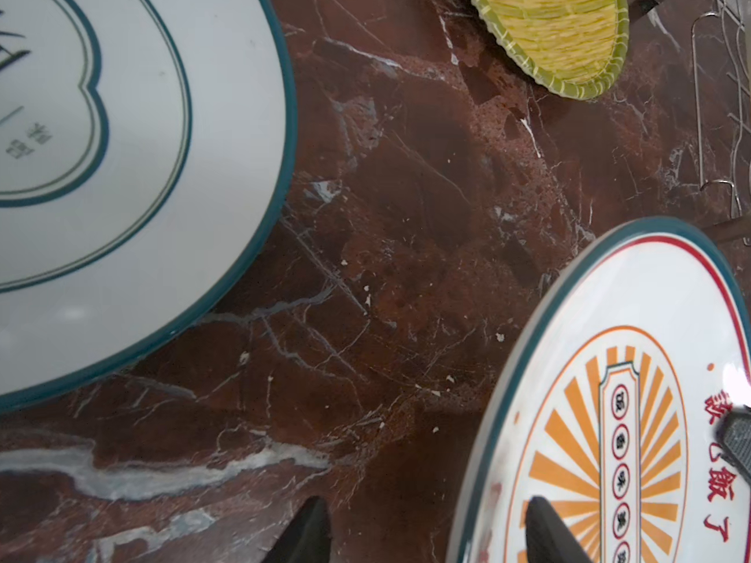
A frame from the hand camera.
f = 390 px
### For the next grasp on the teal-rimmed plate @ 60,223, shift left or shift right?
To center on the teal-rimmed plate @ 60,223, the arm must translate left.

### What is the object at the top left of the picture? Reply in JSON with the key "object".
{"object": "plate"}

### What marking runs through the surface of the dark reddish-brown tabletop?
Pale, irregular marble-like veins run through it.

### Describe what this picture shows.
Two white plates with teal rims, one of them tilted, are seen with a yellow object with a green edge and a metal wire item on a dark reddish-brown marbled surface.

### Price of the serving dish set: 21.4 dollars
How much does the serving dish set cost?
21.4 dollars

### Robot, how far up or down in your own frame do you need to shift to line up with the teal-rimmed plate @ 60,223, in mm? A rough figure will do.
To line the gripper up with the teal-rimmed plate @ 60,223 in its own frame, it must move 51 mm up.

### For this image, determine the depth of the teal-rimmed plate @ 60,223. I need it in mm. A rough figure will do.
Relative to the camera, the teal-rimmed plate @ 60,223 sits at a depth of 128 mm.

